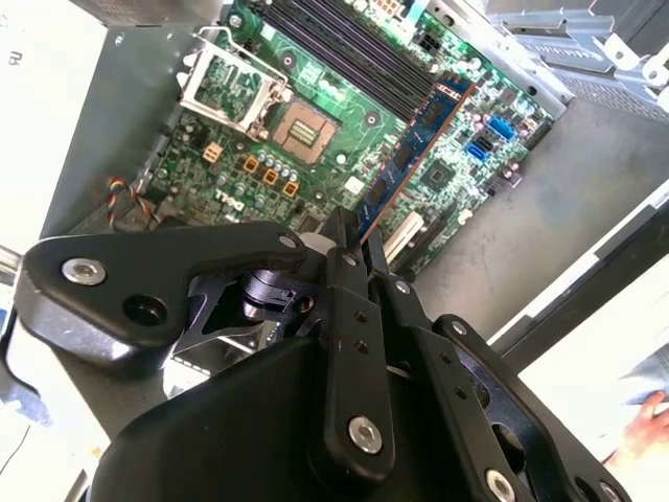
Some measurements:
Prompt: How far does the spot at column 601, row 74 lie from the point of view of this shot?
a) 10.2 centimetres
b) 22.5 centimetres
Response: b) 22.5 centimetres

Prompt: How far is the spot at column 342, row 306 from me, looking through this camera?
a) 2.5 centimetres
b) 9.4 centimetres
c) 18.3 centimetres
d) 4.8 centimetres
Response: b) 9.4 centimetres

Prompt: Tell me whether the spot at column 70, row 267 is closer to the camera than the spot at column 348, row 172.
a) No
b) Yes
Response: b) Yes

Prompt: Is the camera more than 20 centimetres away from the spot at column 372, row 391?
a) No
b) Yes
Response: a) No

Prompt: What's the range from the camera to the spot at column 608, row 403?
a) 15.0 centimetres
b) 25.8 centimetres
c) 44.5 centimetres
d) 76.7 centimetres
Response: d) 76.7 centimetres

